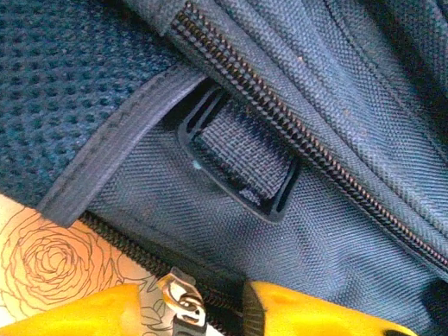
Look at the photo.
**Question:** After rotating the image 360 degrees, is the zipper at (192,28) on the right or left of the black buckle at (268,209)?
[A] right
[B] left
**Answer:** B

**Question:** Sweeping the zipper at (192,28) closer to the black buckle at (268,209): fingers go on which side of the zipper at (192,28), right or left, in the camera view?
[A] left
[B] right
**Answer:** A

